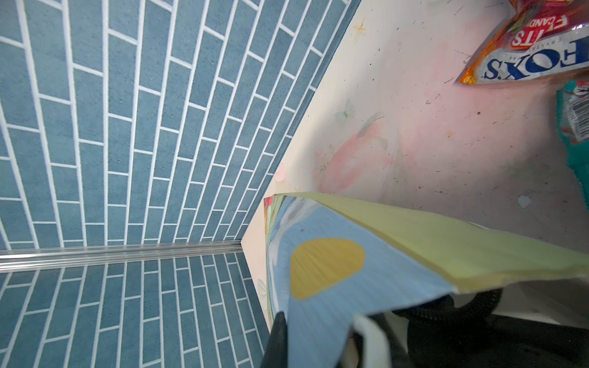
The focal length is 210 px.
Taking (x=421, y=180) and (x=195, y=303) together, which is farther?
(x=195, y=303)

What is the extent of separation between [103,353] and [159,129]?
1.510 feet

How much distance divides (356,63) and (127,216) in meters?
0.63

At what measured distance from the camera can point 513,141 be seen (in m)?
0.23

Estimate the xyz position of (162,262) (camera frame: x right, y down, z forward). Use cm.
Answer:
(-38.0, 17.4, 63.6)

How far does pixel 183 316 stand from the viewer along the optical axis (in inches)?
22.05

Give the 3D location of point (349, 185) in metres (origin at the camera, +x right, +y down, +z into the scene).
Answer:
(0.121, -0.028, 0.395)

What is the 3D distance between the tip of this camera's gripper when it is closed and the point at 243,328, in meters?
0.61

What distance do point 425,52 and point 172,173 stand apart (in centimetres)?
54.0

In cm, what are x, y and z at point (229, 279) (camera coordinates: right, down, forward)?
(-19.2, 24.6, 70.0)

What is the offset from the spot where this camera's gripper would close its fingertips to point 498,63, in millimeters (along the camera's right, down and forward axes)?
(220, -185, 120)

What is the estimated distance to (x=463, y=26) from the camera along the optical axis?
270 mm

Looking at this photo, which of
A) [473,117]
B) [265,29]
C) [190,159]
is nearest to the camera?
[473,117]

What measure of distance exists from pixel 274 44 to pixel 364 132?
24.2 centimetres

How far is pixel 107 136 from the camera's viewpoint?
396 mm

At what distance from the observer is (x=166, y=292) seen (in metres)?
0.58

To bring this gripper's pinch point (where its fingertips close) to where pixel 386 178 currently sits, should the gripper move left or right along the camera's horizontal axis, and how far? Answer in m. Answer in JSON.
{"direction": "right", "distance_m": 0.164}

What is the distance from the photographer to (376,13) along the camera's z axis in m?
0.37

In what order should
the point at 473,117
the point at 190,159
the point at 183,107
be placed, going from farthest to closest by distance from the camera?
the point at 190,159 → the point at 183,107 → the point at 473,117

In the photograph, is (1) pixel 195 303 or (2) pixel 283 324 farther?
(1) pixel 195 303

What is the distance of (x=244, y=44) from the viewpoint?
0.39 metres

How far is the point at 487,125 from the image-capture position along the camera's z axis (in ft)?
0.80

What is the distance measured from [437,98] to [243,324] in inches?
26.42

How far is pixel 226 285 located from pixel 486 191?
67.0 centimetres

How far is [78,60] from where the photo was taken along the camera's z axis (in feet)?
1.04

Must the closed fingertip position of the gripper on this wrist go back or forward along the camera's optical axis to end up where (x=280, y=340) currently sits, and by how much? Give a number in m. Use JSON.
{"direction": "back", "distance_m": 0.018}

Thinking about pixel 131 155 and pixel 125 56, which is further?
pixel 131 155
